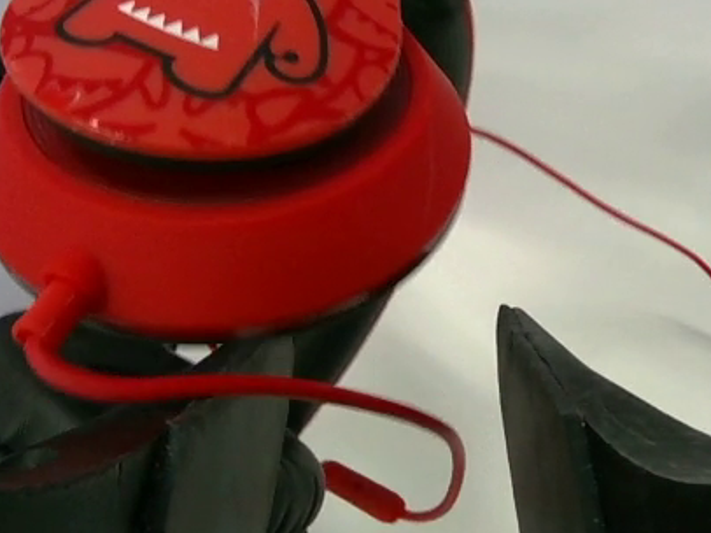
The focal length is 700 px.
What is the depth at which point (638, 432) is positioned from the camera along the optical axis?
0.079 metres

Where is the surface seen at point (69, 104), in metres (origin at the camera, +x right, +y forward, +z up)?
(-0.037, 0.092, 0.021)

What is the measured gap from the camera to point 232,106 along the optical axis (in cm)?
9.4

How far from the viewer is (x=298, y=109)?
3.73 inches

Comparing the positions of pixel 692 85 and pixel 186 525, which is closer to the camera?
pixel 186 525

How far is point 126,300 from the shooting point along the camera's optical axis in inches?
3.81

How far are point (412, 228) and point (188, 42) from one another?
0.041m

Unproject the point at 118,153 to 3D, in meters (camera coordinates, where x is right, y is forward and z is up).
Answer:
(-0.032, 0.097, 0.016)

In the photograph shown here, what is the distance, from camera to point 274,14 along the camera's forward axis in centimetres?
10.2

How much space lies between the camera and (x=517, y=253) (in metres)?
0.470

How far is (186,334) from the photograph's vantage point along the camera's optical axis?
97mm

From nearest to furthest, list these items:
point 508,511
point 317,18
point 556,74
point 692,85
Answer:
point 317,18
point 508,511
point 692,85
point 556,74

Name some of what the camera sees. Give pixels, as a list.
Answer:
- cable (258,391)

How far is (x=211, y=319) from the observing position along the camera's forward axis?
0.097m

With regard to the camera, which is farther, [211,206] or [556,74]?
[556,74]

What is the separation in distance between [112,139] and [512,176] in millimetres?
442

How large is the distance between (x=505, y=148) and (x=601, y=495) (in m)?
0.480

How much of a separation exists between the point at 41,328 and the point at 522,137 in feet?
1.524
